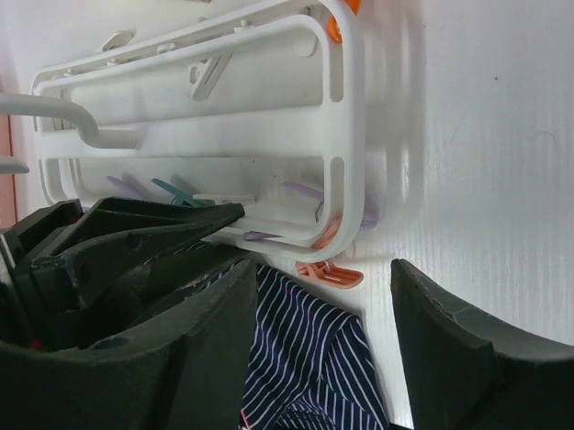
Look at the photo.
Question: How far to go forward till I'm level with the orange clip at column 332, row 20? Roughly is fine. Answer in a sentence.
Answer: Counting only the direction the gripper points, the orange clip at column 332, row 20 is ahead of the jaw tips by 0.11 m.

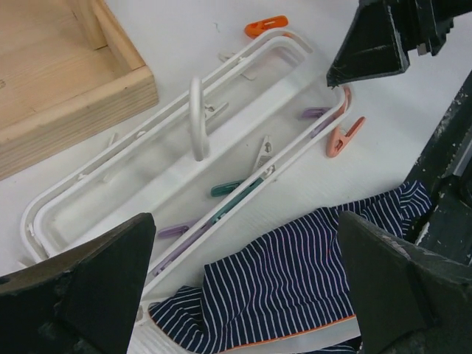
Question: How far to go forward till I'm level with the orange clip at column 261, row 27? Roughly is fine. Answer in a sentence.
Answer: Counting only the direction the gripper points, the orange clip at column 261, row 27 is ahead of the jaw tips by 0.32 m.

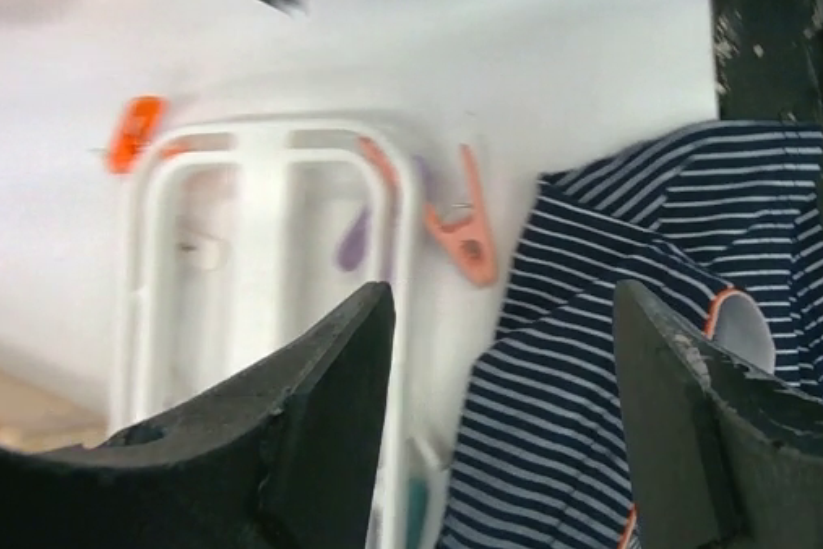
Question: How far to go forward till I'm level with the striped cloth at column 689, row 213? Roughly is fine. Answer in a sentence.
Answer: Counting only the direction the gripper points, the striped cloth at column 689, row 213 is ahead of the jaw tips by 0.09 m.

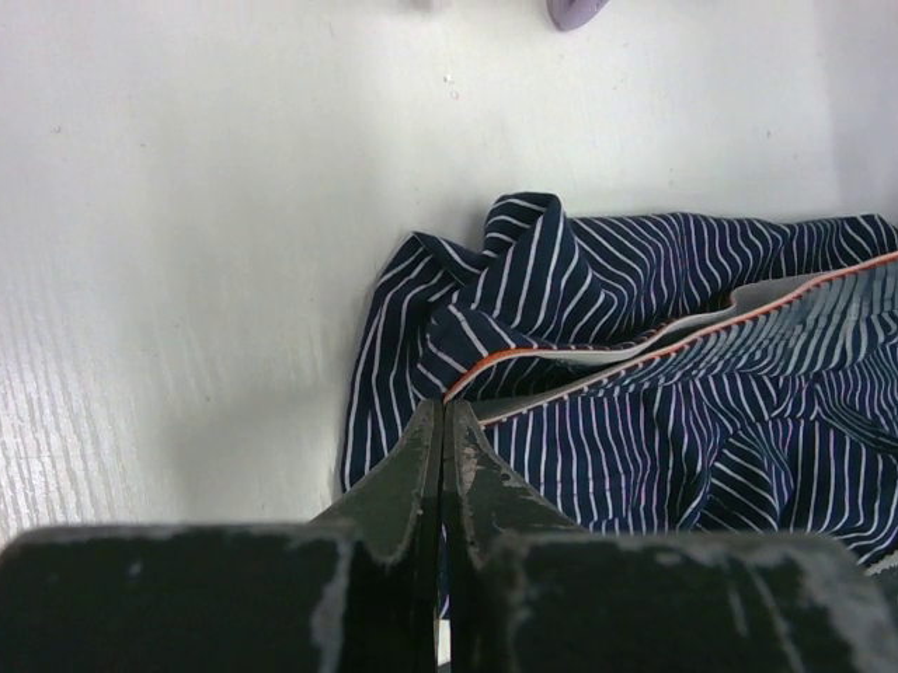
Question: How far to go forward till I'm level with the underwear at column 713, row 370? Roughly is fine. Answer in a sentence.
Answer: Counting only the direction the gripper points, the underwear at column 713, row 370 is ahead of the jaw tips by 0.06 m.

